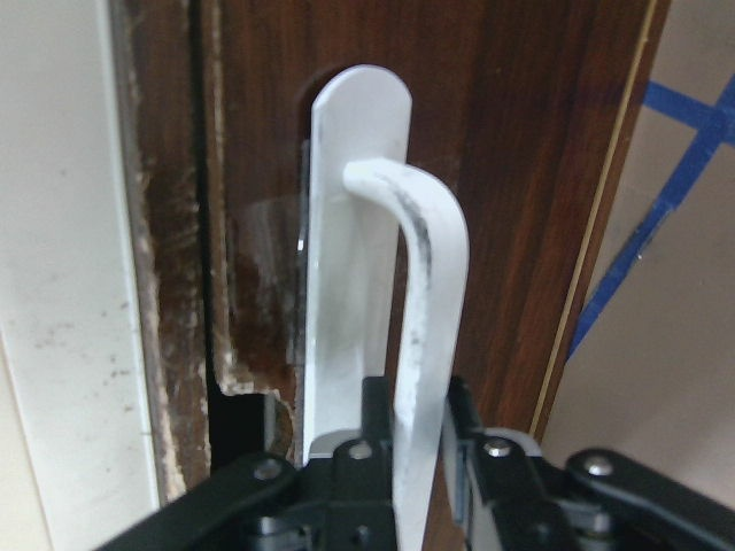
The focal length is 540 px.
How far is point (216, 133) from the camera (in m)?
0.12
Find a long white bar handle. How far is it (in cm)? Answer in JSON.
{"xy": [365, 192], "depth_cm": 12.9}
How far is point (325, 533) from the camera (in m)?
0.08
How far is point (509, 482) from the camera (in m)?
0.10
